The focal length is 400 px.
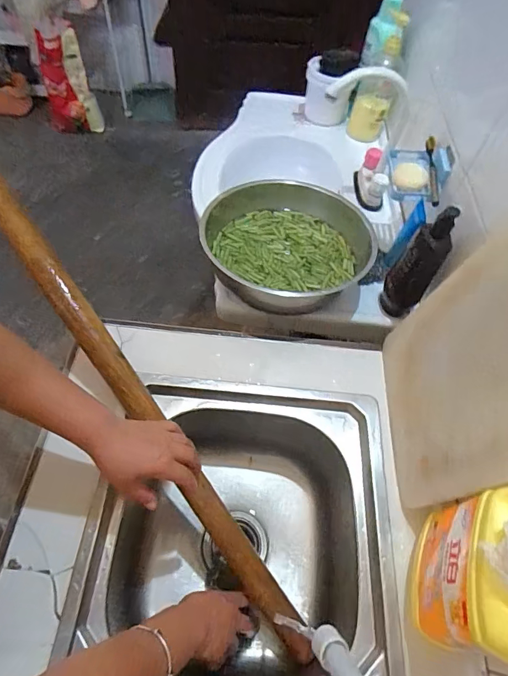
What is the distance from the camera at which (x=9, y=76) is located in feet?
6.92

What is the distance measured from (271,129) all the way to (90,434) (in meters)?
1.01

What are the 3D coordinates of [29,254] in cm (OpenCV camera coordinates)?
(-31.1, -11.5, 55.6)

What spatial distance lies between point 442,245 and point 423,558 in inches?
17.87

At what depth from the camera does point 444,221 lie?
618 millimetres

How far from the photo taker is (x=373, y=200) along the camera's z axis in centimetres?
91.8

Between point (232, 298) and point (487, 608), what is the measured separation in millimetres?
565

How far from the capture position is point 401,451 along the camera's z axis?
58.0 cm

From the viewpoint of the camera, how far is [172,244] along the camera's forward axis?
1.90 meters

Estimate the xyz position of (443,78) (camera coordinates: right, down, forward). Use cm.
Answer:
(42.4, -58.0, 92.2)

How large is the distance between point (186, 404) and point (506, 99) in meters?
0.93

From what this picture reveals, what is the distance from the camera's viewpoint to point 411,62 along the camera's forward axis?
3.114 feet

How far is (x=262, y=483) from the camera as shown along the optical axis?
0.71m

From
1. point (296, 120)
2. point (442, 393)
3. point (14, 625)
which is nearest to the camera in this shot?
point (14, 625)

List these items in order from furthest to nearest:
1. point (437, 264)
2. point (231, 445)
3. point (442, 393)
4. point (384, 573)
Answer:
point (231, 445) → point (437, 264) → point (442, 393) → point (384, 573)

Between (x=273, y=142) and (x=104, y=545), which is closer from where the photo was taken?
(x=104, y=545)

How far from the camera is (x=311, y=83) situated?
1056mm

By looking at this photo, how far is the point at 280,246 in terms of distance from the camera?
2.569ft

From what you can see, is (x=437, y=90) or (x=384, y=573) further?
(x=437, y=90)

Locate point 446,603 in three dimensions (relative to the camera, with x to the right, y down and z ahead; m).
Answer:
(0.192, 0.267, 0.388)

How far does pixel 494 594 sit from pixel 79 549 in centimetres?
45.4

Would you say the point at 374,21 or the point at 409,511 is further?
the point at 374,21

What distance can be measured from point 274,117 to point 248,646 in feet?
3.98
